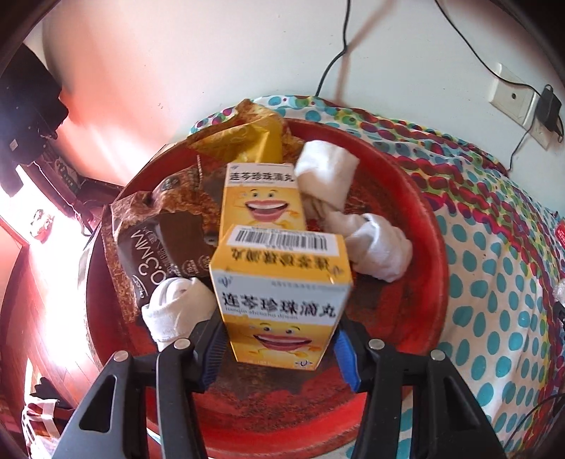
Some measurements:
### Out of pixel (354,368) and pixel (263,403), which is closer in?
pixel (354,368)

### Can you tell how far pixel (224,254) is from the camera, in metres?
0.077

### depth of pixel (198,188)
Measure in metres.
0.170

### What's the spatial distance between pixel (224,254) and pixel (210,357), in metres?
0.041

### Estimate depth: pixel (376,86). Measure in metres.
0.267

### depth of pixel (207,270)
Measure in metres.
0.146

